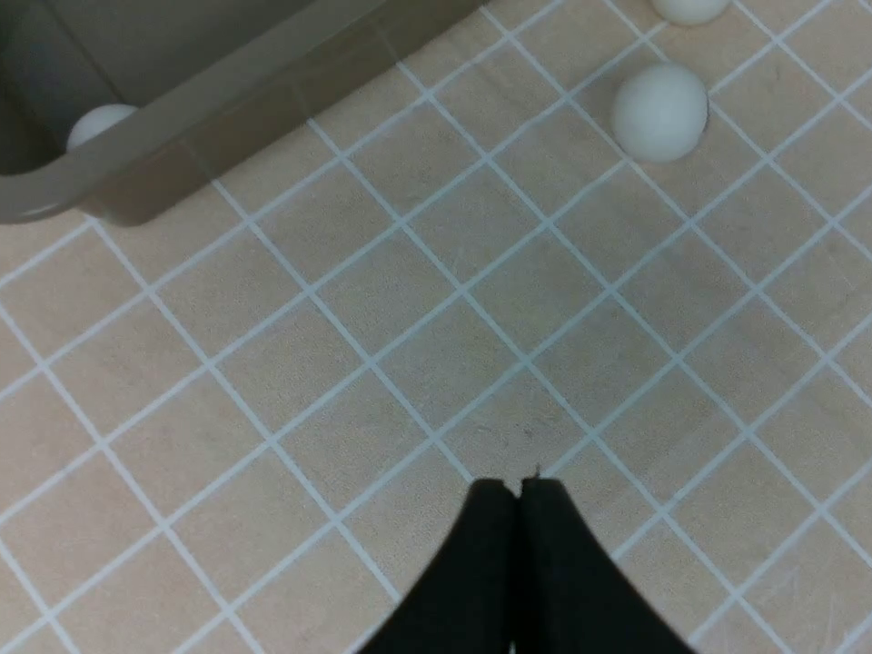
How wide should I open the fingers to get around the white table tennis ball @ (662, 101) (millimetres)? 38 mm
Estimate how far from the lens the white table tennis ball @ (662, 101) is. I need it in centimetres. 32.9 cm
